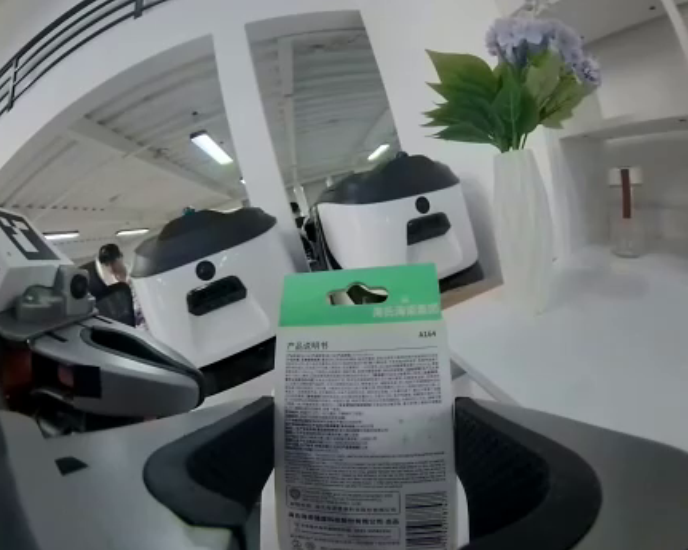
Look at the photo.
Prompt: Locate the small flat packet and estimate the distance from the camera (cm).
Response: (x=366, y=415), 7.8 cm

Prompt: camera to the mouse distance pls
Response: I don't see a mouse.

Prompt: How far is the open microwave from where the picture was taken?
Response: I can't spot any open microwave.

